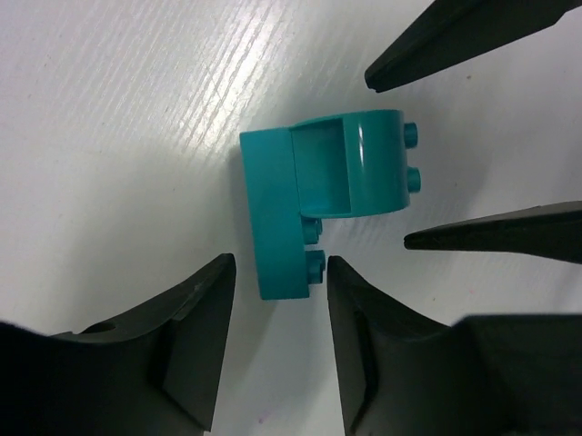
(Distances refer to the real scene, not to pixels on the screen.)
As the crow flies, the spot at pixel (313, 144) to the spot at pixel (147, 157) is 3in.
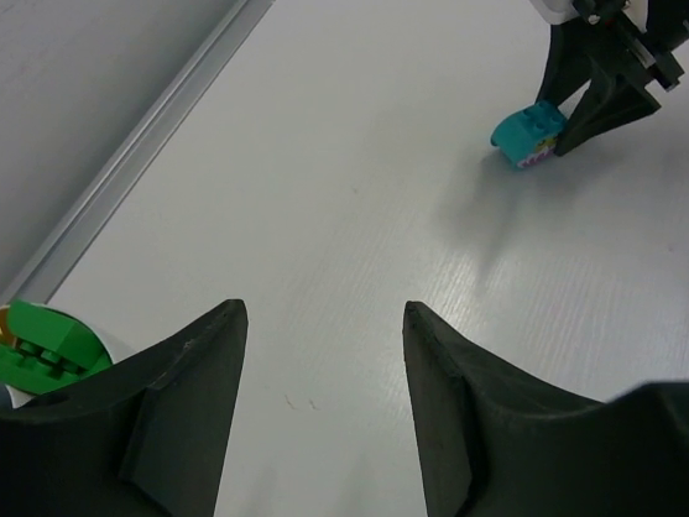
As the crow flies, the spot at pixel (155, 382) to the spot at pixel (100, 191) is 17in.
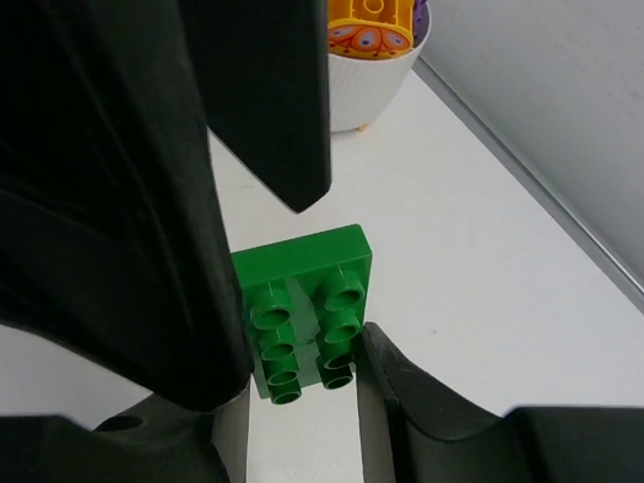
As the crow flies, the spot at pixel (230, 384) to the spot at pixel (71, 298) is 1in.
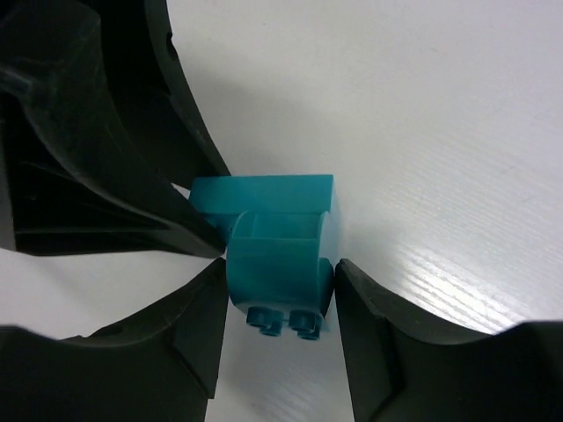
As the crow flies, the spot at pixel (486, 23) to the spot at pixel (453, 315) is 6in.
